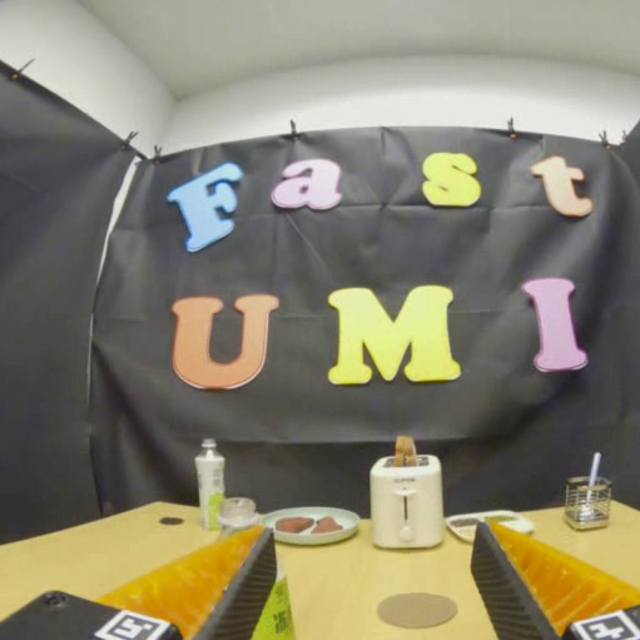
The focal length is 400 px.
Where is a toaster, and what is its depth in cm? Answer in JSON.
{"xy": [405, 501], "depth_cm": 63.1}
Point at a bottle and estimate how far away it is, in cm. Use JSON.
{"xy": [274, 638], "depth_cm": 22.0}
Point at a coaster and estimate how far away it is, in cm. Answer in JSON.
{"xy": [417, 610], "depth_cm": 39.5}
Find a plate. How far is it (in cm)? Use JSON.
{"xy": [312, 526], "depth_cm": 73.1}
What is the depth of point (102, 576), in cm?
38.5
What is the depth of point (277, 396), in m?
1.01
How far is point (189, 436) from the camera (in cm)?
96.0
